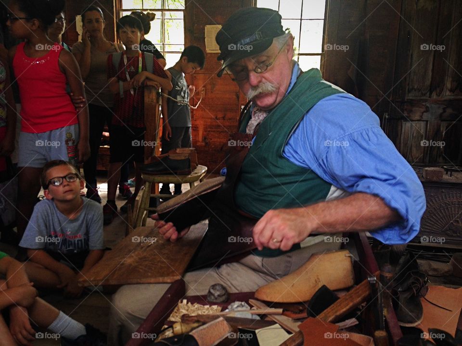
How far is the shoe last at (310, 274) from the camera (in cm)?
136.4
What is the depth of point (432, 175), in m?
3.566
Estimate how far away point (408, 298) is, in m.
1.459
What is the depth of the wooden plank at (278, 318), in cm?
127.9
